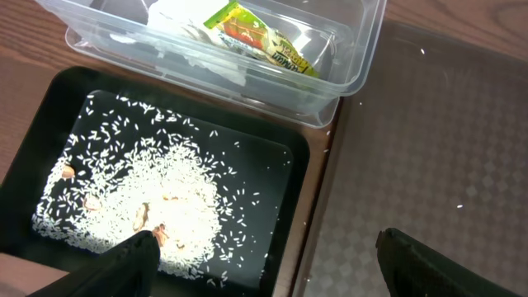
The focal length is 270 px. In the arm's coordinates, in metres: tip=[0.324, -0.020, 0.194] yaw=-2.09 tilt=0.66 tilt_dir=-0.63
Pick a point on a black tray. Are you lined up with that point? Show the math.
Black tray: pixel (272, 145)
Going straight down, the gripper lands at: (249, 216)
Gap right in the image ≈ 0.025 m
Gap up in the image ≈ 0.080 m
Image right, in the arm's axes = (cos(yaw), sin(yaw)) = (cos(-2.09), sin(-2.09)) = (-0.496, -0.868)
Image up, in the arm's axes = (-sin(yaw), cos(yaw)) = (0.868, -0.496)
Move = gap right × image right + gap up × image up = 0.025 × (-0.496, -0.868) + 0.080 × (0.868, -0.496) = (0.057, -0.061) m
Goal = tip + move = (0.324, -0.020) + (0.057, -0.061) = (0.381, -0.081) m
Length of the move = √(0.057² + (-0.061)²) = 0.083 m
Lined up (within 0.02 m)? 0.083 ≥ 0.02, so no
